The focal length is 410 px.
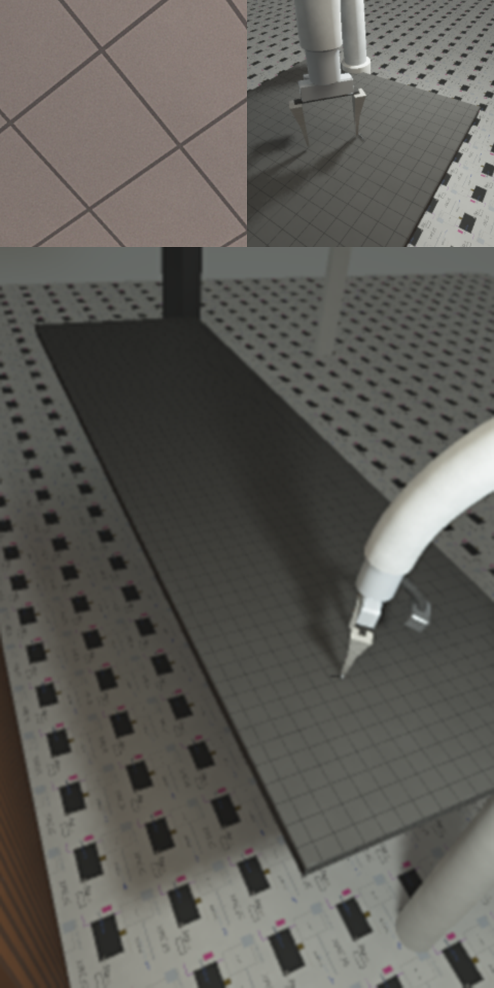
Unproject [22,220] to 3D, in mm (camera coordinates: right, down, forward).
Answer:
(-27, 26, 118)

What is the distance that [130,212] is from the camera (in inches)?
4.43

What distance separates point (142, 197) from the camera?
110 mm

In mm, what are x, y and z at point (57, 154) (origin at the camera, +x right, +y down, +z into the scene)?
(-17, 8, 110)

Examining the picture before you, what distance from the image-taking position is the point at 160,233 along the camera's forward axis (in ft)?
0.372

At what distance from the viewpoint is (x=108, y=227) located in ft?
0.377

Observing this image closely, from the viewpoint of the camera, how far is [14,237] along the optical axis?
0.121 metres

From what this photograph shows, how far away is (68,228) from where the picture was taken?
0.117 metres

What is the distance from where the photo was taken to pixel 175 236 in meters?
0.113

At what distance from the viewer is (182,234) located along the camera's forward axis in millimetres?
112

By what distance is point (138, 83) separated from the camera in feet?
0.329

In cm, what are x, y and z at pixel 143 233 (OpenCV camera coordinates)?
(0.6, 3.0, 11.4)
